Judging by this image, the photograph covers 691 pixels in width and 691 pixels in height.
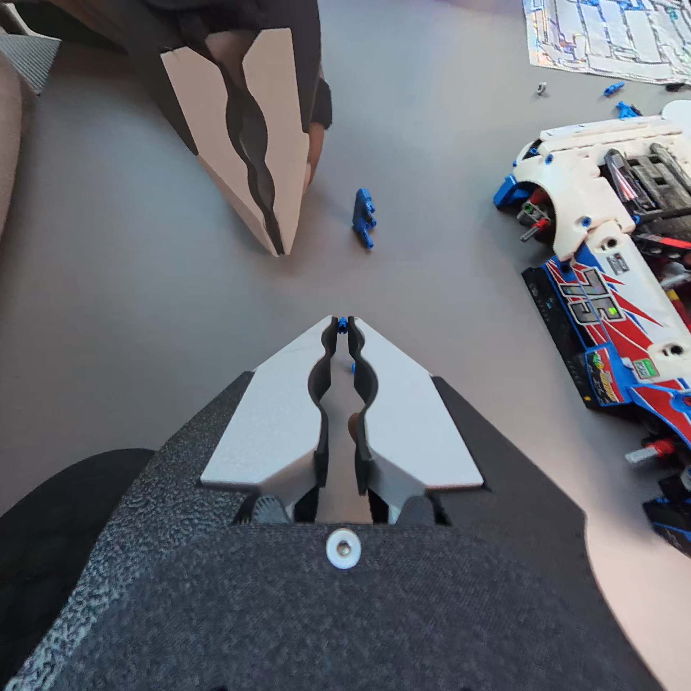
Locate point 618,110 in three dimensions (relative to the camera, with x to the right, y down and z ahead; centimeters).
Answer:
(25.0, -21.5, 26.5)

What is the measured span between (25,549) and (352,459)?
14.4 centimetres

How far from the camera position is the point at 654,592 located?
15.0cm

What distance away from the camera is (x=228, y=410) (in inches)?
3.20

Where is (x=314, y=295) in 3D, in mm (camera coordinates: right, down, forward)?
(-20, -32, 188)

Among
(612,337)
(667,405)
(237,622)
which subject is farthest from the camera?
(612,337)

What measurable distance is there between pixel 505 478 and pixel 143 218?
24.4 cm

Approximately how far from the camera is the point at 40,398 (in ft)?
0.514

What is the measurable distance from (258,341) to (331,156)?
0.516 ft

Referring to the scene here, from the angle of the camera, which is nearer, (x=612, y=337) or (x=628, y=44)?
(x=612, y=337)

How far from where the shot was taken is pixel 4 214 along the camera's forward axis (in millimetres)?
177

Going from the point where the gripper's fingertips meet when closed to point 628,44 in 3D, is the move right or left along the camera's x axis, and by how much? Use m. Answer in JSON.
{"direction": "right", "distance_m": 0.289}

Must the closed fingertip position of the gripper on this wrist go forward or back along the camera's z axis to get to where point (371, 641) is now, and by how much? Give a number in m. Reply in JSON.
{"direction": "back", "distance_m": 0.113}

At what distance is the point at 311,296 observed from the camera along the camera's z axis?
0.187 metres

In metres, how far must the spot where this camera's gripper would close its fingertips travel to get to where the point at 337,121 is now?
0.187

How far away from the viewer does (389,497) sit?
2.89 inches

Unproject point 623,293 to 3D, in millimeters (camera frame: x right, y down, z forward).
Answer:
(151, -28, 157)

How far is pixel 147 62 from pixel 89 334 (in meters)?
0.143

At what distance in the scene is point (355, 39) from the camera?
0.268 m

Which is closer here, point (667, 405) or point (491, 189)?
point (667, 405)

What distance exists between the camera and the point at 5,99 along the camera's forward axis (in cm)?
19.1

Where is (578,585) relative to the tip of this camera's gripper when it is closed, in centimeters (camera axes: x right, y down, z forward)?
(3.9, 5.5, -10.4)

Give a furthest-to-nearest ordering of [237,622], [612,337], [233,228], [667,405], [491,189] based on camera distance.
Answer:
[491,189] > [233,228] > [612,337] > [667,405] > [237,622]

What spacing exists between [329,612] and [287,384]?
2.26 inches

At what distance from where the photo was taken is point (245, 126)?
0.725 ft

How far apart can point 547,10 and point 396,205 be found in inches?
12.17

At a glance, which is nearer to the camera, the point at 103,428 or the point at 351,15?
the point at 103,428
